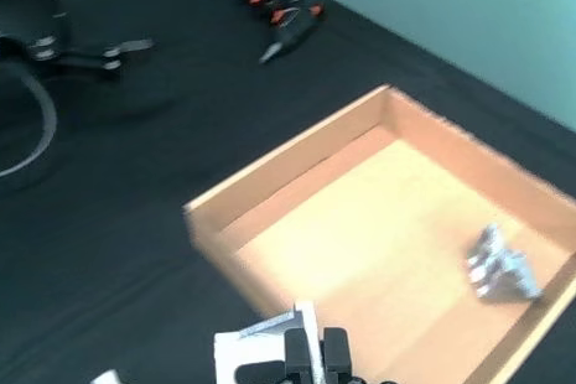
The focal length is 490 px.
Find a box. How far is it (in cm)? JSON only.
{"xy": [359, 218], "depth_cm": 36.3}
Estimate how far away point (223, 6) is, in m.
0.567
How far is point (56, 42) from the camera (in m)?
0.319
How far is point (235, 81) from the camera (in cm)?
47.4
